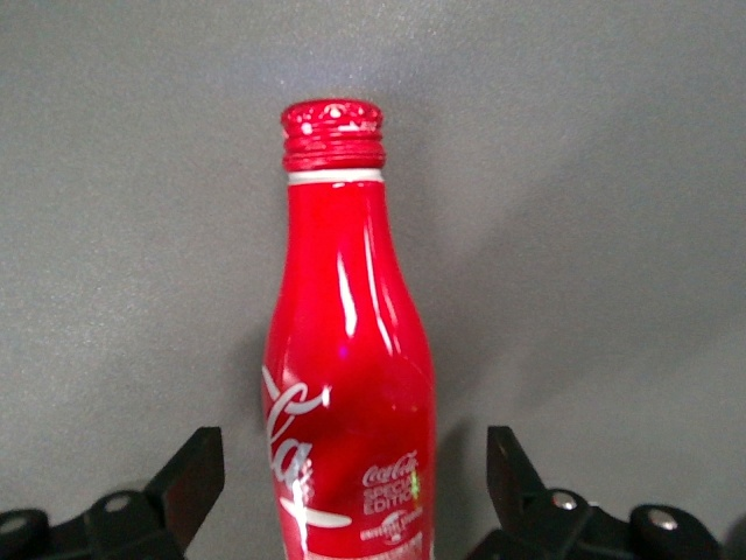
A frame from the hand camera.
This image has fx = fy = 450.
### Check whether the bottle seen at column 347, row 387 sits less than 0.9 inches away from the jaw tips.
No

